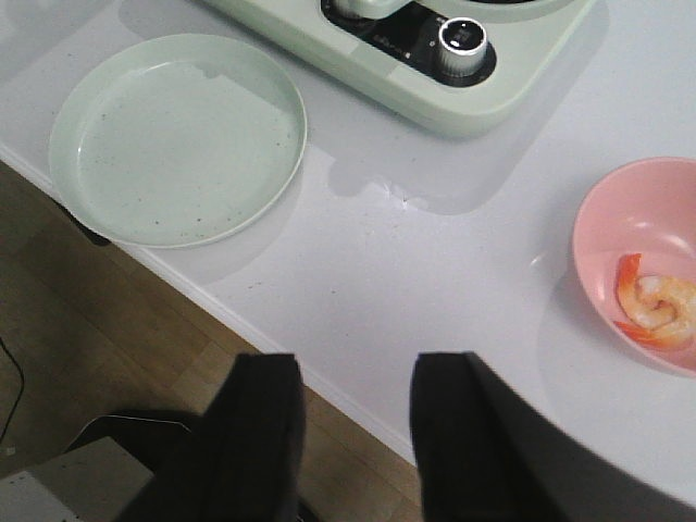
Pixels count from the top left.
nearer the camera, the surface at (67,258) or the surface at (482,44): The surface at (482,44)
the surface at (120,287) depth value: 124.5 cm
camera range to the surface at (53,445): 111.0 cm
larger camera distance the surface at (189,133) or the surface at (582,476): The surface at (189,133)
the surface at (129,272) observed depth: 125.9 cm
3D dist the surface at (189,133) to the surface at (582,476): 39.1 cm
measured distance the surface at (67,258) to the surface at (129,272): 15.9 cm
